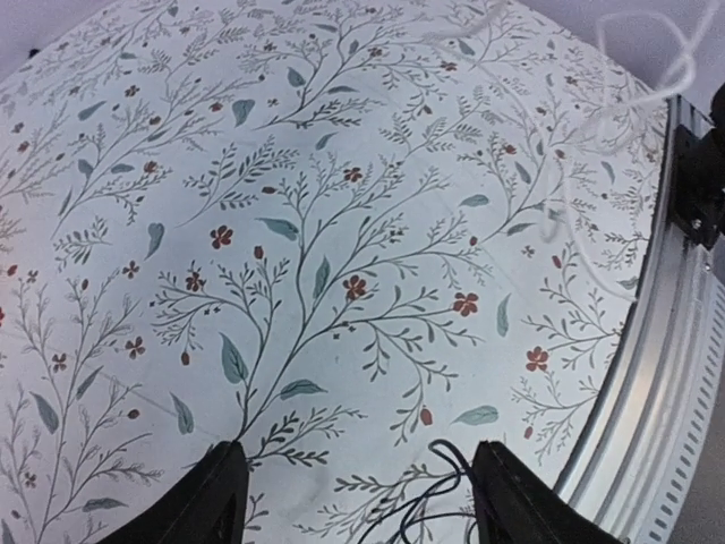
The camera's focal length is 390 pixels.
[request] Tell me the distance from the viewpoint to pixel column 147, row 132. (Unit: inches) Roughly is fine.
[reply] 11
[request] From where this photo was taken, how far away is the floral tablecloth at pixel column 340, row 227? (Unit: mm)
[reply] 260
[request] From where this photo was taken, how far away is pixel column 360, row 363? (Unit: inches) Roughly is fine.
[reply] 9
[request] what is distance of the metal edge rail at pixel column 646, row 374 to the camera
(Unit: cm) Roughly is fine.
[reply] 24
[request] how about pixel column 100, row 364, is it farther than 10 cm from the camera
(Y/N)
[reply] Y
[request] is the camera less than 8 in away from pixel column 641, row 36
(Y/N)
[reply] N
